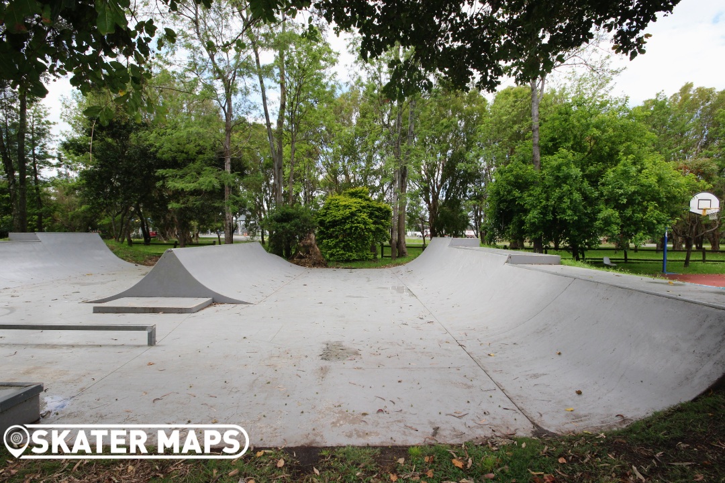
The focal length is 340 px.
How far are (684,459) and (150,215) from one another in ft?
107

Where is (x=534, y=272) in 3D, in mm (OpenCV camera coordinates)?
(2988, 544, 5922)

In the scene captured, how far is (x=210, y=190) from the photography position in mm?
19062

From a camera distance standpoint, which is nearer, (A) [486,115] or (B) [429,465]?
(B) [429,465]

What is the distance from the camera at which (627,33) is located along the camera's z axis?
12.0 ft

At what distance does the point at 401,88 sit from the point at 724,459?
4156 mm

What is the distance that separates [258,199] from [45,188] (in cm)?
1587

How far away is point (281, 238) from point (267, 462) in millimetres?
14229

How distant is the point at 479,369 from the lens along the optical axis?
3754mm

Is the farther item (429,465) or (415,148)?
(415,148)

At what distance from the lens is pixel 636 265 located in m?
19.0

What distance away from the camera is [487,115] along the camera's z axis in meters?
21.1

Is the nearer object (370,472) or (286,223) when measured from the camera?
(370,472)

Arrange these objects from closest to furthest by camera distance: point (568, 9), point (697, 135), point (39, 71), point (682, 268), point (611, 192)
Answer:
point (39, 71), point (568, 9), point (611, 192), point (682, 268), point (697, 135)

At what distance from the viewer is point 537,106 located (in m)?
13.4

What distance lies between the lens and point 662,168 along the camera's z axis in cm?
1330

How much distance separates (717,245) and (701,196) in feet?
87.0

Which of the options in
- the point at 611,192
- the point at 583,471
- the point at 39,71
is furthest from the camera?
the point at 611,192

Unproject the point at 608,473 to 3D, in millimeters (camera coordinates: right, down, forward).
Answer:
(1427, 1349, 1972)

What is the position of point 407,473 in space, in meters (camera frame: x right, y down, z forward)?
(0.27, 1.42, 2.07)

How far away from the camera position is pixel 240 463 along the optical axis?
7.05ft

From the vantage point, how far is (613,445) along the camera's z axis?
222 cm

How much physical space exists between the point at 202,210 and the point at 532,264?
1859cm
